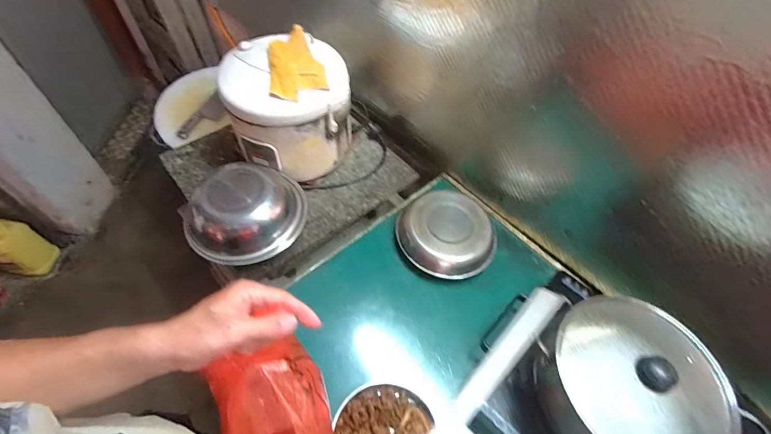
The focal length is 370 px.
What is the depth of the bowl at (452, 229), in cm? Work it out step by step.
Endpoints: (395, 234), (495, 234)
Physical span ≈ 20.7 cm
Span in pixels = 495 - 395 = 100 px
Distance = focal length * physical span / span in pixels = 370 * 20.7 / 100 = 76.6 cm
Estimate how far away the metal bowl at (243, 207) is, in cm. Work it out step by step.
Endpoints: (179, 210), (307, 210)
Physical span ≈ 24.4 cm
Span in pixels = 307 - 179 = 128 px
Distance = focal length * physical span / span in pixels = 370 * 24.4 / 128 = 70.5 cm
